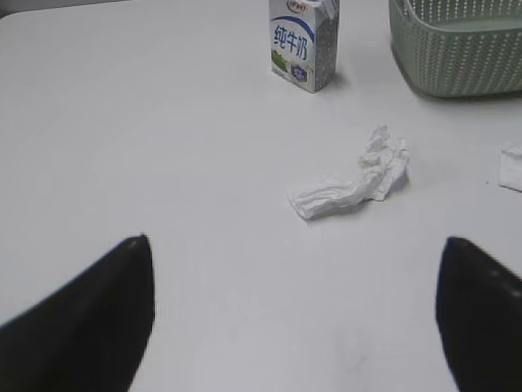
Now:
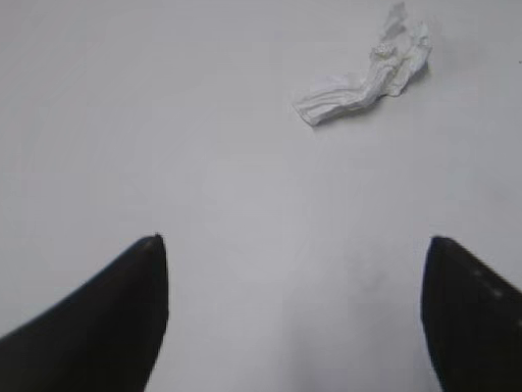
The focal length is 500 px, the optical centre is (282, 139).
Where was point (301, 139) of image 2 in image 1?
[295, 229]
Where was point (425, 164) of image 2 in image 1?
[406, 258]
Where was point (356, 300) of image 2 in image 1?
[339, 378]
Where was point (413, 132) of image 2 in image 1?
[395, 230]
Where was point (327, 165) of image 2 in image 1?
[317, 253]
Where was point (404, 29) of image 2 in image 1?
[386, 146]
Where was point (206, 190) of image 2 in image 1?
[205, 267]
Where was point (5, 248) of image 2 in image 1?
[10, 307]
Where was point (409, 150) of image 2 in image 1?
[391, 245]
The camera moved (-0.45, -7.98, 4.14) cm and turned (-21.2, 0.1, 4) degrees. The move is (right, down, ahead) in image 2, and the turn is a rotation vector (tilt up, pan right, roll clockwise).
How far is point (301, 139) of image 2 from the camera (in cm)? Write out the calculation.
Same point in image 1: (295, 229)
Lens distortion: small
Corrected for the turn = (295, 229) rotated by (21.2, -0.1, -4) degrees = (294, 41)
Disparity in y = 41 - 139 = -98 px
Pixels from centre = 41 - 139 = -98 px
Depth = (focal length * move down - pixels from centre * move ahead) / disparity = (500 * (-7.98) - (-98) * 4.14) / (-98) = (-3990 - (-405.72)) / (-98) = -3584.28 / (-98) = 36.6 cm
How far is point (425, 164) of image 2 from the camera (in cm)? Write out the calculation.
Same point in image 1: (406, 258)
Lens distortion: small
Corrected for the turn = (406, 258) rotated by (21.2, -0.1, -4) degrees = (405, 62)
Disparity in y = 62 - 164 = -102 px
Pixels from centre = 62 - 139 = -77 px
Depth = (focal length * move down - pixels from centre * move ahead) / disparity = (500 * (-7.98) - (-77) * 4.14) / (-102) = (-3990 - (-318.78)) / (-102) = -3671.22 / (-102) = 36.0 cm
